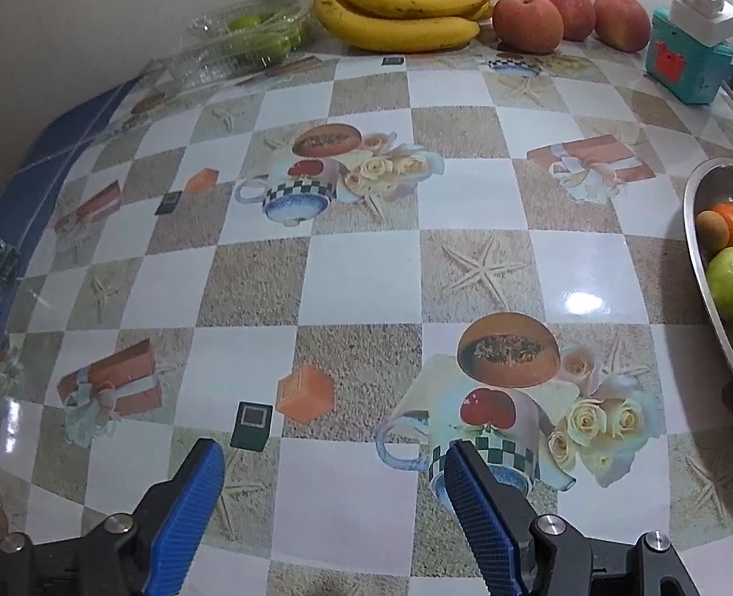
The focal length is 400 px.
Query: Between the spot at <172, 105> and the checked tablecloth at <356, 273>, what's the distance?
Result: 0.336 metres
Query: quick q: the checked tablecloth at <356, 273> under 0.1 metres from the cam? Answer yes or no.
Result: no
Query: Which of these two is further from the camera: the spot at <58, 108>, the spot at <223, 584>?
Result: the spot at <58, 108>
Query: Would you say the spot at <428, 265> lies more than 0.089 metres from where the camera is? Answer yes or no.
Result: yes
